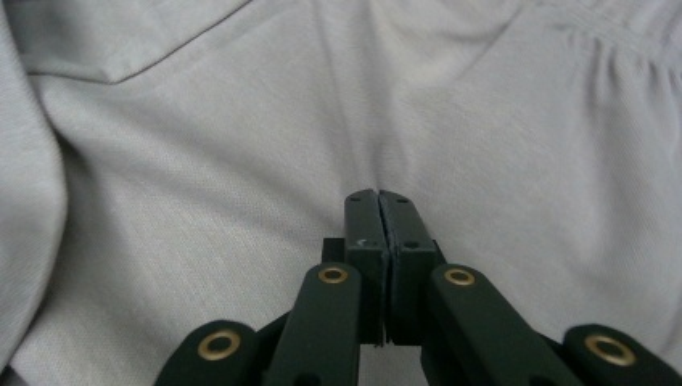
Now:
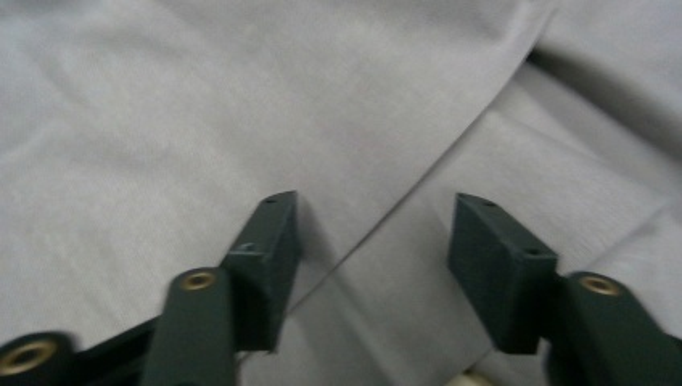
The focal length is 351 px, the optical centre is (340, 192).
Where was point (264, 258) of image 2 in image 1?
on the gripper
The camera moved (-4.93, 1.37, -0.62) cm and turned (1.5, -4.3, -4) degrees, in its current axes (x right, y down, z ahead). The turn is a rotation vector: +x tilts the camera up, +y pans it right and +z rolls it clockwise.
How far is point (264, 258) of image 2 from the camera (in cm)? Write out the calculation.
In image 1: it moves with the camera, so can't triangulate
Depth: about 6.5 cm
